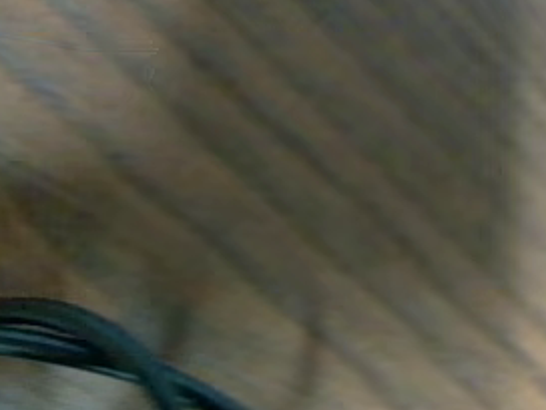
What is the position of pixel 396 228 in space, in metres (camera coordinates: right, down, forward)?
(0.025, 0.005, 0.138)

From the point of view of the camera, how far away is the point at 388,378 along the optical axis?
0.460ft

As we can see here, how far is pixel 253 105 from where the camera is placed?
12.5cm

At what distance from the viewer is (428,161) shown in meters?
0.139

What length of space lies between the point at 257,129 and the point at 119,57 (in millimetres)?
29

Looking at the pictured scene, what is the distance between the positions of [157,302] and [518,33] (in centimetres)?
9.4

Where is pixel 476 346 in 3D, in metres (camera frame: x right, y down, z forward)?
(0.045, 0.032, 0.148)

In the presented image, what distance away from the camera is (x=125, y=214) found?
0.384ft

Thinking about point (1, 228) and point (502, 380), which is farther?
point (502, 380)

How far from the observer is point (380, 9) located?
13.3 cm

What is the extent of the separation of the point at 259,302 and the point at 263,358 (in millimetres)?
12

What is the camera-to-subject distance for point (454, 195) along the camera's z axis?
14.2 cm

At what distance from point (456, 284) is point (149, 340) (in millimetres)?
68

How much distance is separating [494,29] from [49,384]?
11.4cm

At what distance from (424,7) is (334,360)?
7.3cm

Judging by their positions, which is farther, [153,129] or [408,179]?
[408,179]

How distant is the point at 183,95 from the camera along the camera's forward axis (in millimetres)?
119

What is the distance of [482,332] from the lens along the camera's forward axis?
0.485 feet

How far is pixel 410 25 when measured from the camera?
135 millimetres

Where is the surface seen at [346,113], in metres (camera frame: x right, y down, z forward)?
(0.014, -0.018, 0.132)

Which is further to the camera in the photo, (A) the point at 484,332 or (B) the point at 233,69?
(A) the point at 484,332
